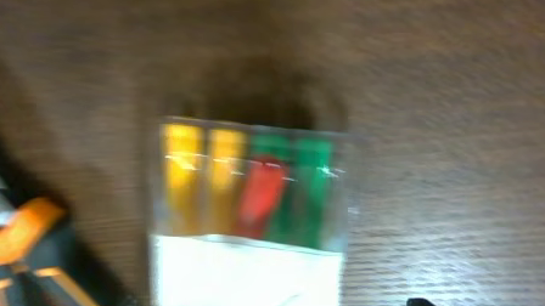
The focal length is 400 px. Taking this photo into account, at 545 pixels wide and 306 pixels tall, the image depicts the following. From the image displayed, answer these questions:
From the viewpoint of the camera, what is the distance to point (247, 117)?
0.466 ft

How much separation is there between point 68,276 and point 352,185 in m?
0.11

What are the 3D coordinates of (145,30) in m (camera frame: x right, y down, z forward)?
(-0.043, -0.041, 0.135)

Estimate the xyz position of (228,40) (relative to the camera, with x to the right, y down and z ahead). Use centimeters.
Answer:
(-1.5, -3.8, 13.5)

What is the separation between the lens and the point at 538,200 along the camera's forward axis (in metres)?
0.15

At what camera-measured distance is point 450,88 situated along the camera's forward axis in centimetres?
13.6

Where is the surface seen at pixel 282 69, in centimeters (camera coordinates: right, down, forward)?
(0.4, -2.8, 13.7)

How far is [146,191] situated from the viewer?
152 millimetres

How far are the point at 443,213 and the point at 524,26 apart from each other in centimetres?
6.9

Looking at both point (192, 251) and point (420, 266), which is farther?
point (420, 266)

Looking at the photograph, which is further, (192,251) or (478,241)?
(478,241)

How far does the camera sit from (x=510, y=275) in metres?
0.15

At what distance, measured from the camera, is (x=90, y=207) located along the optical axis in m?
0.15

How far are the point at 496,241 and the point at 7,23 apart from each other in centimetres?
19.6

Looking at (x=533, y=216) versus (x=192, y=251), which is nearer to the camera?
(x=192, y=251)

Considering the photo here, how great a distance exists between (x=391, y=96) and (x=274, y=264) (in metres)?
0.07

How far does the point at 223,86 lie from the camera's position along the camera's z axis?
13.9 cm

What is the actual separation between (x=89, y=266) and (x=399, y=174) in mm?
131

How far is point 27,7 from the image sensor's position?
135mm

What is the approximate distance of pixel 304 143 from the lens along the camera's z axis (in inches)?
5.00
